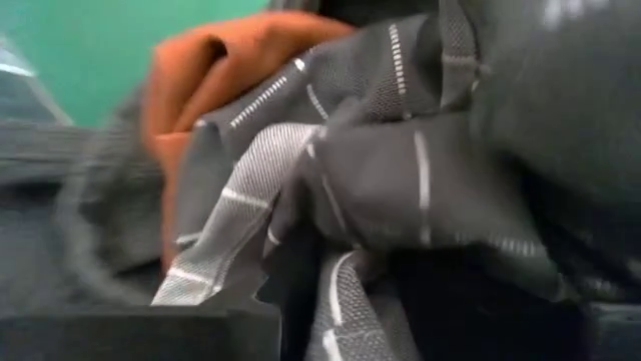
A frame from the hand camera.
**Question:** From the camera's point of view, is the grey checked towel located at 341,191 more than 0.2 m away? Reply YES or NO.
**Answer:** NO.

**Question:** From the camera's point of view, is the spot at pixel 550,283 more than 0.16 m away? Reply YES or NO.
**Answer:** NO.

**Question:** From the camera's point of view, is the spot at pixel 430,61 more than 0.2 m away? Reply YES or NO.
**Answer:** NO.

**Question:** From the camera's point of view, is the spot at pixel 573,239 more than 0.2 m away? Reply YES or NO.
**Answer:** NO.

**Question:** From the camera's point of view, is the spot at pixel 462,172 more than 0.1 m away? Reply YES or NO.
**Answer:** NO.

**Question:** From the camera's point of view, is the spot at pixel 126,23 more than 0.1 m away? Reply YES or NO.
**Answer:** YES.

